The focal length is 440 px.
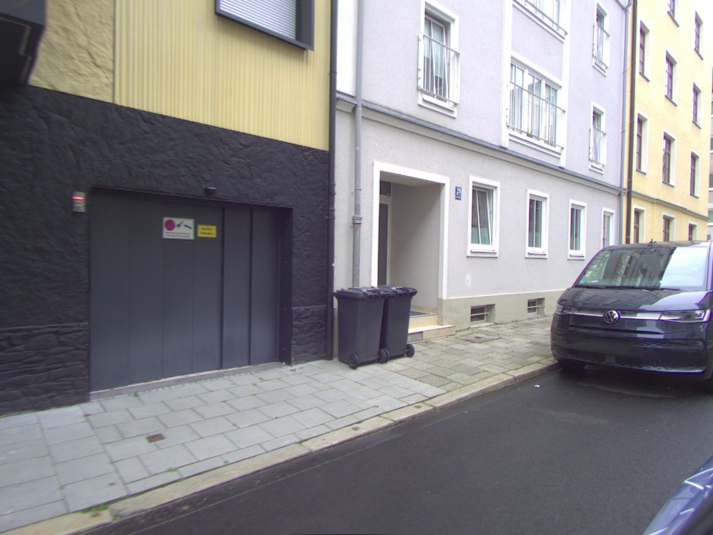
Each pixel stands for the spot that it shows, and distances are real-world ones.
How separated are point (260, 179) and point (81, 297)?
2470 mm

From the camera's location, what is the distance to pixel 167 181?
16.2 feet

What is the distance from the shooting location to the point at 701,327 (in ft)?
17.1

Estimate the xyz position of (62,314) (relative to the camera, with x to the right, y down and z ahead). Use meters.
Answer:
(-2.93, 0.45, 4.32)

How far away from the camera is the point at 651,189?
55.3 ft

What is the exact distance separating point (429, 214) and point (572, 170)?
5.48 meters

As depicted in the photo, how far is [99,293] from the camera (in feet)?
15.9

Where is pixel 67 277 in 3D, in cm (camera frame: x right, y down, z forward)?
(-289, 10, 434)

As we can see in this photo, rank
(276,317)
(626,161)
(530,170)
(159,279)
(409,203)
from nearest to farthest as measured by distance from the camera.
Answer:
(159,279)
(276,317)
(409,203)
(530,170)
(626,161)

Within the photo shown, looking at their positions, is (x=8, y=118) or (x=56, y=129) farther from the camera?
(x=56, y=129)

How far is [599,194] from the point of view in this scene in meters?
13.5

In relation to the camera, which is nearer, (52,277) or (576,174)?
(52,277)

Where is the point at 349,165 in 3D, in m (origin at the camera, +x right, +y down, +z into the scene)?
(-0.12, -1.52, 6.82)

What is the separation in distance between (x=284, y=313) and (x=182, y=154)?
2490mm

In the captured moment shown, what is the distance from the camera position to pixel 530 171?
10.7 meters

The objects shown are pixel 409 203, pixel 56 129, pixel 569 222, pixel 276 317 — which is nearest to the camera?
pixel 56 129

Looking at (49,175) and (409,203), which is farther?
(409,203)

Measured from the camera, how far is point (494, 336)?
8.29 meters

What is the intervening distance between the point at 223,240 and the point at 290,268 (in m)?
1.00

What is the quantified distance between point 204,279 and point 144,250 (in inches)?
32.5

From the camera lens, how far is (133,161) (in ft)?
15.5

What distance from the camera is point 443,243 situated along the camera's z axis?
8.59m

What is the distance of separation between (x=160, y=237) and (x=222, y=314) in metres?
1.27
